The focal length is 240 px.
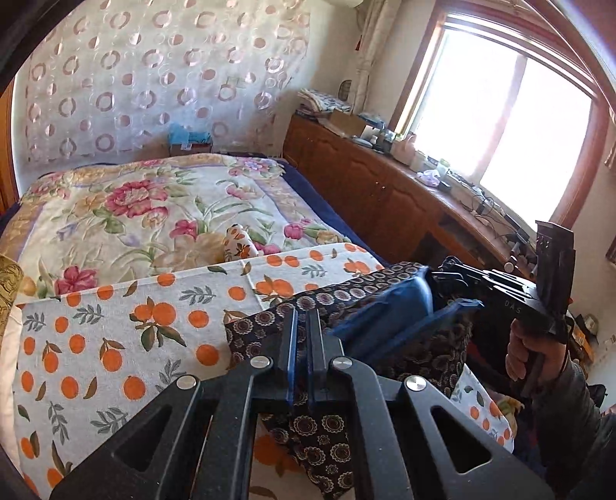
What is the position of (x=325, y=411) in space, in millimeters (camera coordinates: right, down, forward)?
(7, 50, 65)

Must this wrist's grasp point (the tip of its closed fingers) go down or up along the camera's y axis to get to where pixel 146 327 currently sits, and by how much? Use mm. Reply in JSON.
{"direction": "down", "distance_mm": 28}

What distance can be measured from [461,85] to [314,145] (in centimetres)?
128.1

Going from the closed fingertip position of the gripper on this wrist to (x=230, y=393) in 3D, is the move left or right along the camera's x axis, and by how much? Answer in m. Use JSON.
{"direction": "left", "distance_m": 0.022}

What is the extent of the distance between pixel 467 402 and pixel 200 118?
1976mm

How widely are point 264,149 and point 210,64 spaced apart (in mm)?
887

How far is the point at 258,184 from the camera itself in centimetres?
103.0

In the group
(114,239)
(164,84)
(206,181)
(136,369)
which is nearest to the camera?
(136,369)

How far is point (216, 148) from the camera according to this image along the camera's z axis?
5.326 ft

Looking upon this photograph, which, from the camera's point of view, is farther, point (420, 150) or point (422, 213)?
point (420, 150)

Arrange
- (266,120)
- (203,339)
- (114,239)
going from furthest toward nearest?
(266,120) > (114,239) > (203,339)

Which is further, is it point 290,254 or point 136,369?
point 290,254

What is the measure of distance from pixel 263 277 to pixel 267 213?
61.4cm

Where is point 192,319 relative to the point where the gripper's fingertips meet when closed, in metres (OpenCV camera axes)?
(-0.101, 0.022, 0.067)

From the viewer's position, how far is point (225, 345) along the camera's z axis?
0.625 feet

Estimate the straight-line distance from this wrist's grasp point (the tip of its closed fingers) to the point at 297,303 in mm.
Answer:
87

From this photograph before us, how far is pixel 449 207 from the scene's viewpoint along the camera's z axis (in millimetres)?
1006

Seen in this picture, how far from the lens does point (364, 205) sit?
1.420 meters

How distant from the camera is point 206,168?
992mm

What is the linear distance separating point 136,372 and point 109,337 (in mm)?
43

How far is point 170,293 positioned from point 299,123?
6.336 ft

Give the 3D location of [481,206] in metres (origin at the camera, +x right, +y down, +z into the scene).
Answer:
(1.056, -0.305, 1.087)

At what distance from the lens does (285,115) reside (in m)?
1.747

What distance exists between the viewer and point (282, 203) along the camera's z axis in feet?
3.103

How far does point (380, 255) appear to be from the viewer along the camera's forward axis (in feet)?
4.578

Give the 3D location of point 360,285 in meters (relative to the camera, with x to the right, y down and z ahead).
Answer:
(0.063, 0.030, 0.253)

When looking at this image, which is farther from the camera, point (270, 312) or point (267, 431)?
point (270, 312)
